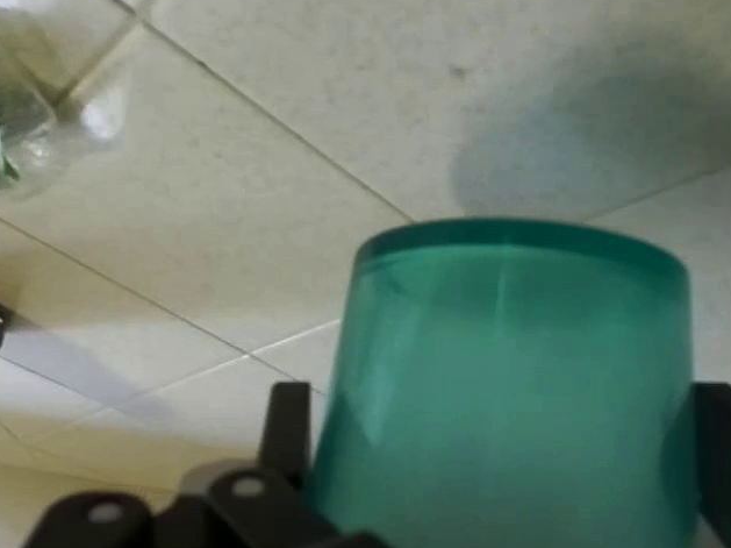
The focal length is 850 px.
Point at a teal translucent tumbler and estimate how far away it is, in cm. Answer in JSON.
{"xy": [502, 457], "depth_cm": 13.4}
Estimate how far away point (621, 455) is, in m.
0.137
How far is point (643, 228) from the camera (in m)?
0.206
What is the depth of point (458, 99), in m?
0.180
